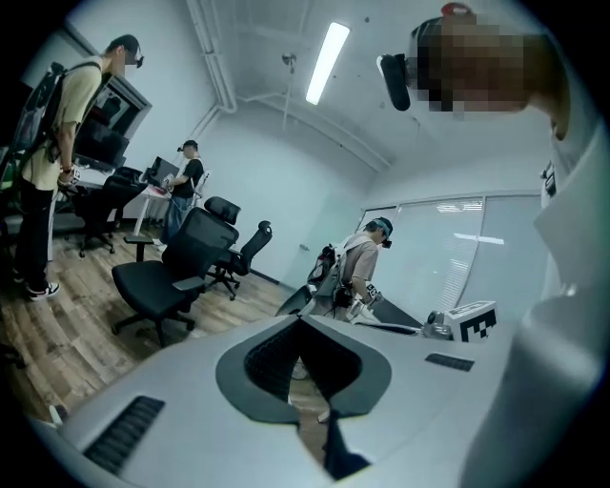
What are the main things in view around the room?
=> People, office chairs, desks, monitors, ceiling light, pipes
Would you say point (283, 158) lies more than 5 m from where the camera is?
=> no
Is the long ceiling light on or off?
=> The ceiling light is on.
Which of the two, point (219, 172) or point (216, 324), is further from the camera? Reply in plain English.
=> It would be point (219, 172).
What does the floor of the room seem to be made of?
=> It seems to be made of wood or wood-look planks.
If I'm looking through this camera, how far away is the person at pixel (367, 262) (m)? Reply in plain English.
=> Roughly 0.99 m from the viewpoint.
If you measured from the camera, would point (381, 278) or point (220, 159) be closer? Reply in plain English.
=> Point (381, 278) is the nearer one.
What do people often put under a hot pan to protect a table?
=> A trivet or heatproof mat
